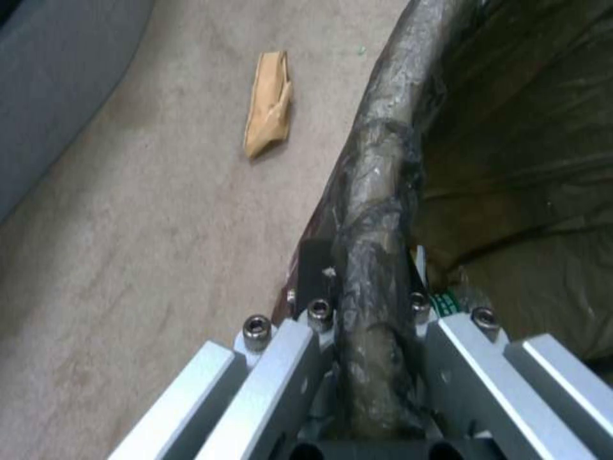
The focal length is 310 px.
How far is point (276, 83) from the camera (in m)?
0.597
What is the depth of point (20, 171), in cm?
52.7
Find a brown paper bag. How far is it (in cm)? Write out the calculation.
Location: (271, 94)
Edge pixels: (265, 145), (276, 51)
Apparent size = sqrt((276 - 265)**2 + (145 - 51)**2) = 95 px
Real size ~ 16.9 cm
Depth = focal length * real size / apparent size = 310 * 16.9 / 95 = 55.1 cm
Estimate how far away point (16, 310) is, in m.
0.472
